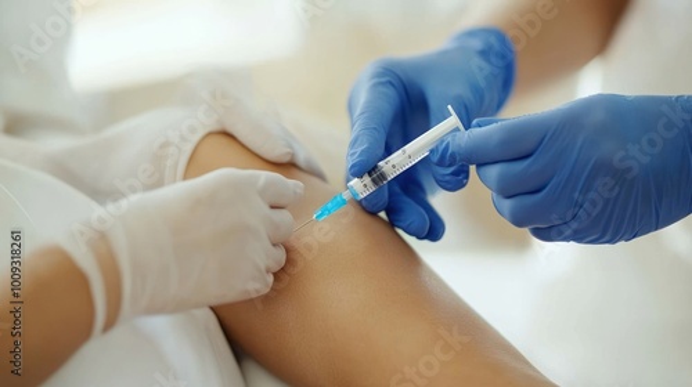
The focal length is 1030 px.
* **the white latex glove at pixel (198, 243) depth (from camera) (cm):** 62
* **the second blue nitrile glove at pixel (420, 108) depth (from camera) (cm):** 78
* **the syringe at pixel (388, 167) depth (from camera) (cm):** 66
